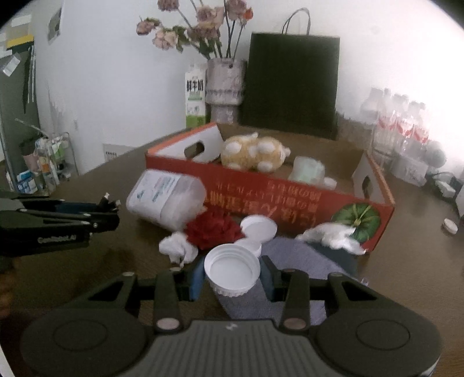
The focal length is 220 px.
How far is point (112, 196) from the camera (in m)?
0.328
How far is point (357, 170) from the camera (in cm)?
37.3
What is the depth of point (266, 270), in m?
0.113
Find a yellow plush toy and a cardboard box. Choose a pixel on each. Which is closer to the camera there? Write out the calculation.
Yellow plush toy: pixel (244, 152), depth: about 32.3 cm
Cardboard box: pixel (297, 206), depth: about 23.4 cm
Compare the depths: 23.4 < 32.3
Closer: cardboard box
